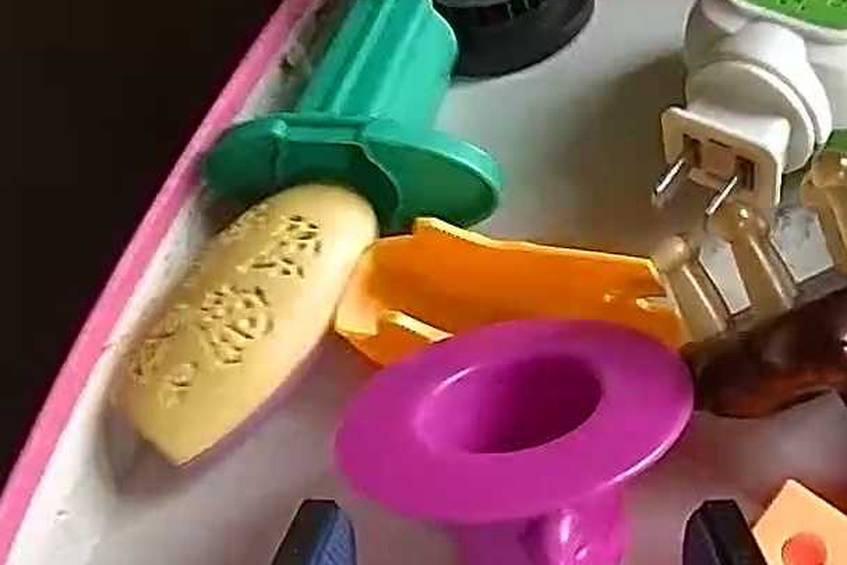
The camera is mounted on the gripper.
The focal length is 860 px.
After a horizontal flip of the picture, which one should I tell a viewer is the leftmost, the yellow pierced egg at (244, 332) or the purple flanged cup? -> The purple flanged cup.
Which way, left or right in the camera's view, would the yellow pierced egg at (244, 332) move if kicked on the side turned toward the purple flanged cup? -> Left.
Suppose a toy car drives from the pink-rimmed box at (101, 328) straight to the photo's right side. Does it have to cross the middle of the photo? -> Yes.
